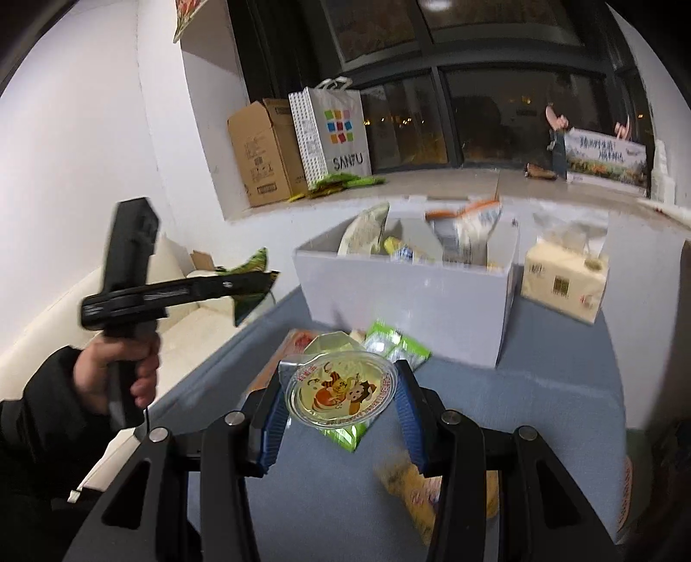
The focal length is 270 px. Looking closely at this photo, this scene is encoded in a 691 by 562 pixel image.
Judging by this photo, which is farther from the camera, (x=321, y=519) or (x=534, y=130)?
(x=534, y=130)

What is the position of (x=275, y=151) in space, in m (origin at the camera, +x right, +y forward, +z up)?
(-0.220, 0.778, 0.493)

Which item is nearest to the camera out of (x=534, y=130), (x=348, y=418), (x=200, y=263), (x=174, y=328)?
(x=348, y=418)

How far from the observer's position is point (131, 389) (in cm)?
17.0

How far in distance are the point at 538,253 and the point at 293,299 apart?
1.384 feet

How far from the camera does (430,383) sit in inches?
10.19

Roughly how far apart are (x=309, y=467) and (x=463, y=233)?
9.64 inches

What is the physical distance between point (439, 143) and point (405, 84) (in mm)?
276

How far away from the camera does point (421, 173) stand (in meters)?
0.814

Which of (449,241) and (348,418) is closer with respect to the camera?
(348,418)

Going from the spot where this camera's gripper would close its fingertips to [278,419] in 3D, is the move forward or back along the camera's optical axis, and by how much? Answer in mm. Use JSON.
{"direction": "back", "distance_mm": 45}

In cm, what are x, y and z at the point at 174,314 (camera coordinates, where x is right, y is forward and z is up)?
(-80.8, 111.3, -7.6)

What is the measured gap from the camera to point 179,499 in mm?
48

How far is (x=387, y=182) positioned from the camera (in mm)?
740

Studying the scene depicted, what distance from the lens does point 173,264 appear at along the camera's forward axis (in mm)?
1130

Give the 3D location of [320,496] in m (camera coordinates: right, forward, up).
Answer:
(-0.017, 0.178, -0.165)

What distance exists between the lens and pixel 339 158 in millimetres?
874

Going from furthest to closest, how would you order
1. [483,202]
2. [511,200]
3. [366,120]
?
[366,120] > [511,200] > [483,202]

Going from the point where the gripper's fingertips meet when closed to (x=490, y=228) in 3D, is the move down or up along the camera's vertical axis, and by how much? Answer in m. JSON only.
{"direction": "up", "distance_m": 0.096}

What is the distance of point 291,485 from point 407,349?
189 millimetres

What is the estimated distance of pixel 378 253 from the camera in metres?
0.401

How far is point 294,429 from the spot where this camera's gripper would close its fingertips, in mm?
159

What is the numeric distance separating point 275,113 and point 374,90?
0.436 metres

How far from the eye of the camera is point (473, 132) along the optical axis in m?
0.736

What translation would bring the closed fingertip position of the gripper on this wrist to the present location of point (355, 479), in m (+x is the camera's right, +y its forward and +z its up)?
(0.011, 0.059, -0.116)

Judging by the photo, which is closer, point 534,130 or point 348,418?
point 348,418

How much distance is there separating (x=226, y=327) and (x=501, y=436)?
3.375 ft
